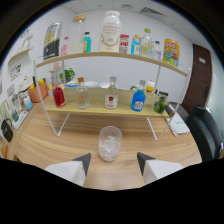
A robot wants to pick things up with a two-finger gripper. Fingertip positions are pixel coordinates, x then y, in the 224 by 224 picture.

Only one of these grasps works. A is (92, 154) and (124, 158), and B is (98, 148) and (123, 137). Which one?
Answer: B

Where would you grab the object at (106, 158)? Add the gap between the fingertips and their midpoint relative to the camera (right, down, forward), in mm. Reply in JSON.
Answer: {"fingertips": [[95, 139], [124, 141]], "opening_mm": 85, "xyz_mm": [-5, 81, 243]}

